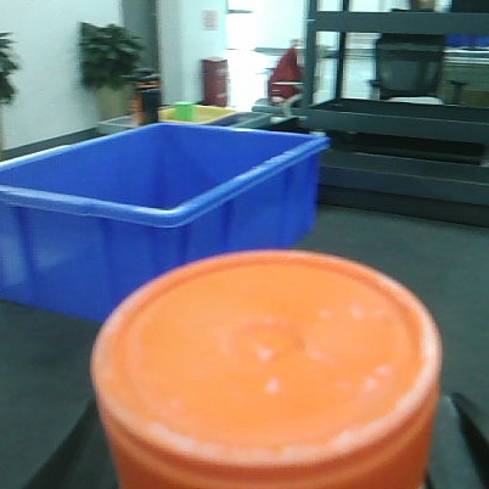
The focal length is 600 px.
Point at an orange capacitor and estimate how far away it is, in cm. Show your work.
Pixel: (268, 402)
Edges: (101, 417), (433, 417)
Size in the image = 433 - 101 = 332 px
Real size ≈ 4.4 cm
Depth = focal length × real size / size in the image = 600 × 4.4 / 332 = 8.0 cm
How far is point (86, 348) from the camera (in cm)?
72.7
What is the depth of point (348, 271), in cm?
10.5
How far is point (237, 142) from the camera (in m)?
1.065
